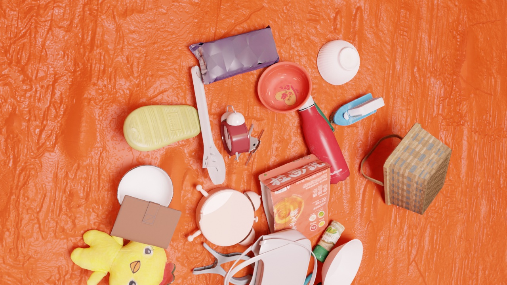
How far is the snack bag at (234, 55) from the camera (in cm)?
84.7
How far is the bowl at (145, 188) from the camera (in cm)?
77.8
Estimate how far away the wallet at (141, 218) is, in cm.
74.5
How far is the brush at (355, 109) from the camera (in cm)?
95.6
